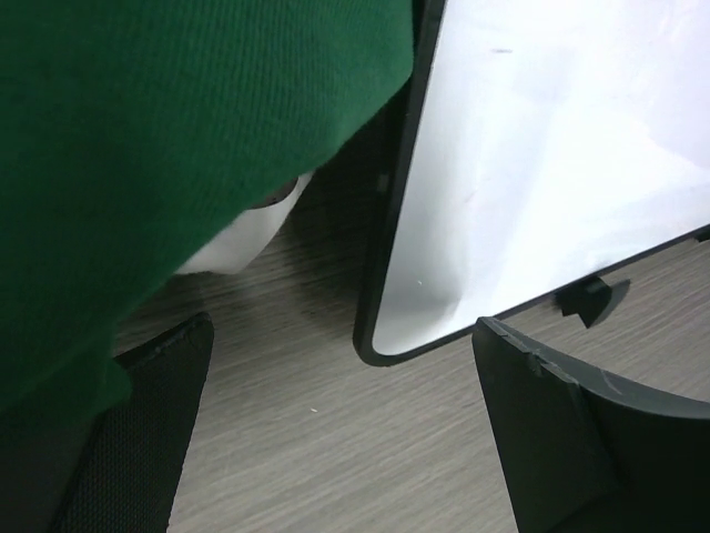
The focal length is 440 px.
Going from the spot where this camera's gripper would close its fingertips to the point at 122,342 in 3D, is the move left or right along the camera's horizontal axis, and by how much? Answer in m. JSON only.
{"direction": "left", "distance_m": 0.075}

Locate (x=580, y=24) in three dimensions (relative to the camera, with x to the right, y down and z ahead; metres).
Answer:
(0.057, -0.061, 0.109)

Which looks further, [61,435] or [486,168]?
[486,168]

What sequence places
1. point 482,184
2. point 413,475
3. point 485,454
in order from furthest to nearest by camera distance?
point 485,454
point 413,475
point 482,184

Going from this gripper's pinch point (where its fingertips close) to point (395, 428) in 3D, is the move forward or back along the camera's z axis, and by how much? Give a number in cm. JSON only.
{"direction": "forward", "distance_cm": 4.8}

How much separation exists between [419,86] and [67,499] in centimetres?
10.3

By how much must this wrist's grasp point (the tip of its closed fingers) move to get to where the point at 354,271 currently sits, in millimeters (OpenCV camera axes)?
(3, -17, 32)

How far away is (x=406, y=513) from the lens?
0.205 meters

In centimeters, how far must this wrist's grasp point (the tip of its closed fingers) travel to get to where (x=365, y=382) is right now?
5.0

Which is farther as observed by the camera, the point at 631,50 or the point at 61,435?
the point at 631,50

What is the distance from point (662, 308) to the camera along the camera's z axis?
0.938 feet

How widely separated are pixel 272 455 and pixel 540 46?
16.5cm

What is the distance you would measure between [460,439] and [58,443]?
0.610ft

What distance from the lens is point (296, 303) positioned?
171 millimetres

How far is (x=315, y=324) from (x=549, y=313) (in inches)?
5.37

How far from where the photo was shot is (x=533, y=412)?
4.05 inches

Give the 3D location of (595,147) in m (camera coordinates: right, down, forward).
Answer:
(0.081, -0.041, 0.146)

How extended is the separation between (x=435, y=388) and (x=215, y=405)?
10.0cm

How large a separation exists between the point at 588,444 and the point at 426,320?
0.083 m

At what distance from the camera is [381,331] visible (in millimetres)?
148

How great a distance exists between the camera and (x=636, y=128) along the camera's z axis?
15.1cm

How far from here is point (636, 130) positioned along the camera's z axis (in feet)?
0.497

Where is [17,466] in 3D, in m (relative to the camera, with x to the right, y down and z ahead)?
(-0.048, 0.028, 0.061)

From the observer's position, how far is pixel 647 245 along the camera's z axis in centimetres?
22.5

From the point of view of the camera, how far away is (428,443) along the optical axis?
0.207 m

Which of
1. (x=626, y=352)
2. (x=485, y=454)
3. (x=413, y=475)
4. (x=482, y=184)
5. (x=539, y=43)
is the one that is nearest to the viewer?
(x=539, y=43)

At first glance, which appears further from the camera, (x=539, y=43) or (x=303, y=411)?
(x=303, y=411)
